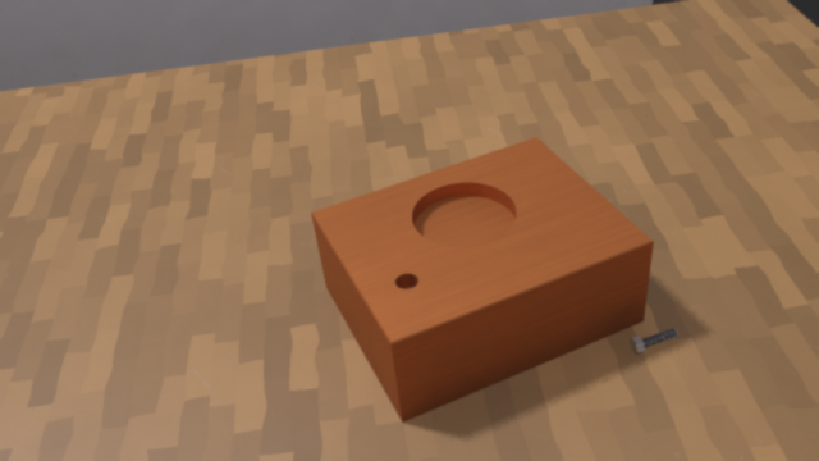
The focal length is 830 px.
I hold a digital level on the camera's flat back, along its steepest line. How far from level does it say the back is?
51 deg
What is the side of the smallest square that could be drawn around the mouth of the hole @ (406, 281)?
1 cm
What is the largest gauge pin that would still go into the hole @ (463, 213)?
4 cm
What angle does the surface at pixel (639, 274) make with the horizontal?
90 deg
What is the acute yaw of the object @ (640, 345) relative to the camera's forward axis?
75 deg
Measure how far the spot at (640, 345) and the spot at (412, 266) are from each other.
9 cm
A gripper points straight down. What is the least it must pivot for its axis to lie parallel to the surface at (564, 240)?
90 deg
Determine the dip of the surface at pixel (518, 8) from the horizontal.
90 deg
